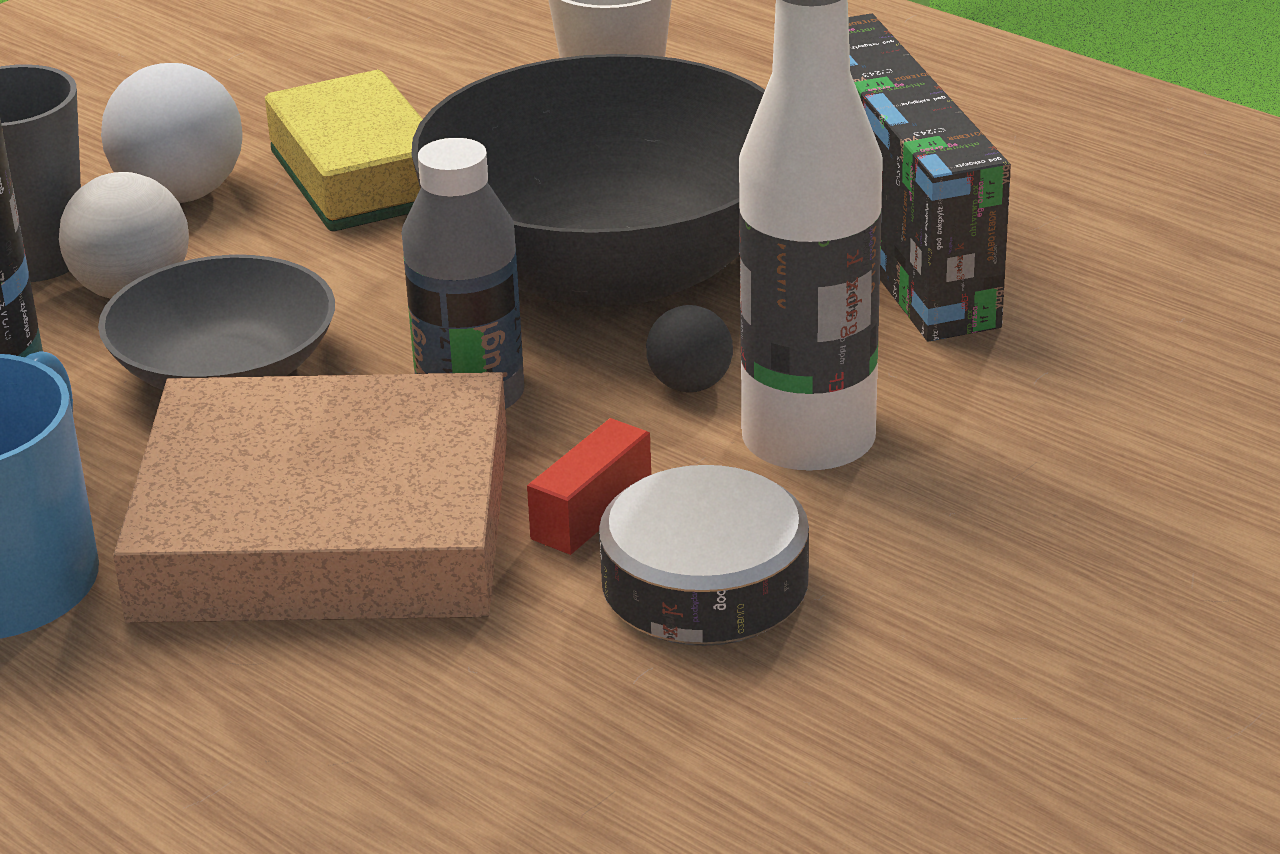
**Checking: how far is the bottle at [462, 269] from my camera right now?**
114.6 cm

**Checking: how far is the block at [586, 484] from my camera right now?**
109.2 cm

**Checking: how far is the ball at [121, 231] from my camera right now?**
124.5 cm

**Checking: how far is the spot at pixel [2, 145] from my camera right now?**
113.4 cm

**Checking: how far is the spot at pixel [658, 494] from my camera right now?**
107.4 cm

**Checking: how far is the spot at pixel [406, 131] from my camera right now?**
135.3 cm

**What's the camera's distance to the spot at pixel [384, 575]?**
105.4 cm

